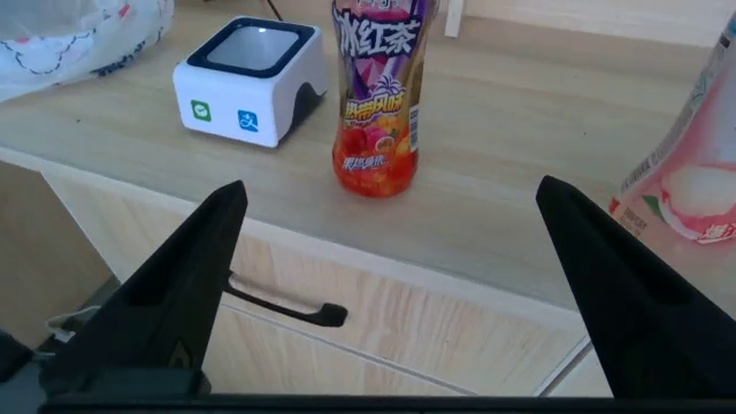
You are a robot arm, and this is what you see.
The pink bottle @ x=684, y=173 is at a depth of twenty centimetres.
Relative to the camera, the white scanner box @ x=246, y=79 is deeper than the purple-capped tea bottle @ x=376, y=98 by six centimetres.
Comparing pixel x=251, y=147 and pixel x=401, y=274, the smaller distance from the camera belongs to pixel x=401, y=274.
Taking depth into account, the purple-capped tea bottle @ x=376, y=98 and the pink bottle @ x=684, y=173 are seventeen centimetres apart.
